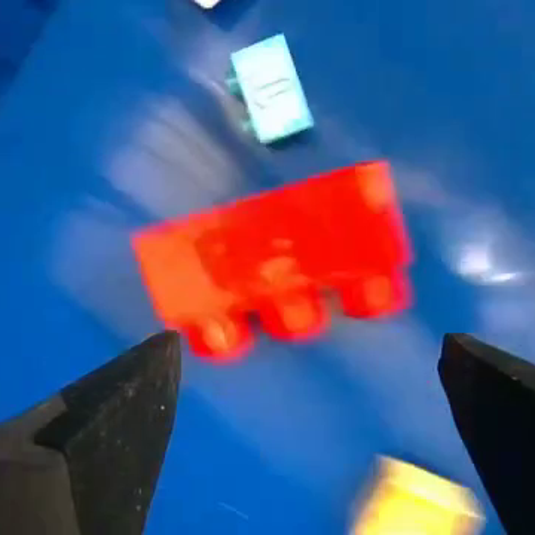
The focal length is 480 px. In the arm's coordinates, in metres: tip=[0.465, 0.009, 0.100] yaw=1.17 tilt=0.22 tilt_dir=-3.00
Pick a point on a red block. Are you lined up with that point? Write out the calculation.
Red block: pixel (275, 259)
Where the gripper would land: (319, 285)
Gap right in the picture ≈ -0.017 m
Gap up in the picture ≈ 0.009 m
Picture right, in the arm's axes = (cos(yaw), sin(yaw)) = (cos(1.17), sin(1.17)) = (0.390, 0.921)
Picture up, in the arm's axes = (-sin(yaw), cos(yaw)) = (-0.921, 0.390)
Move = gap right * picture right + gap up * picture up = -0.017 * (0.390, 0.921) + 0.009 * (-0.921, 0.390) = (-0.015, -0.012) m
Target = tip + move = (0.465, 0.009) + (-0.015, -0.012) = (0.450, -0.003) m
Distance to move = sqrt((-0.015)^2 + (-0.012)^2) = 0.019 m
Lined up (within 0.02 m)? 0.019 < 0.02, so yes
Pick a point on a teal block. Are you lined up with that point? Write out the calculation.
Teal block: pixel (271, 89)
Where the gripper would land: (319, 285)
Gap right in the picture ≈ -0.021 m
Gap up in the picture ≈ 0.073 m
Picture right, in the arm's axes = (cos(yaw), sin(yaw)) = (cos(1.17), sin(1.17)) = (0.390, 0.921)
Picture up, in the arm's axes = (-sin(yaw), cos(yaw)) = (-0.921, 0.390)
Move = gap right * picture right + gap up * picture up = -0.021 * (0.390, 0.921) + 0.073 * (-0.921, 0.390) = (-0.075, 0.009) m
Target = tip + move = (0.465, 0.009) + (-0.075, 0.009) = (0.390, 0.018) m
Distance to move = sqrt((-0.075)^2 + 0.009^2) = 0.076 m
Lined up (within 0.02 m)? 0.076 >= 0.02, so no
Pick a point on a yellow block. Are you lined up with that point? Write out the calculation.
Yellow block: pixel (416, 498)
Where the gripper would land: (319, 285)
Gap right in the picture ≈ 0.044 m
Gap up in the picture ≈ -0.099 m
Picture right, in the arm's axes = (cos(yaw), sin(yaw)) = (cos(1.17), sin(1.17)) = (0.390, 0.921)
Picture up, in the arm's axes = (-sin(yaw), cos(yaw)) = (-0.921, 0.390)
Move = gap right * picture right + gap up * picture up = 0.044 * (0.390, 0.921) + (-0.099) * (-0.921, 0.390) = (0.108, 0.002) m
Target = tip + move = (0.465, 0.009) + (0.108, 0.002) = (0.573, 0.011) m
Distance to move = sqrt(0.108^2 + 0.002^2) = 0.108 m
Lined up (within 0.02 m)? 0.108 >= 0.02, so no
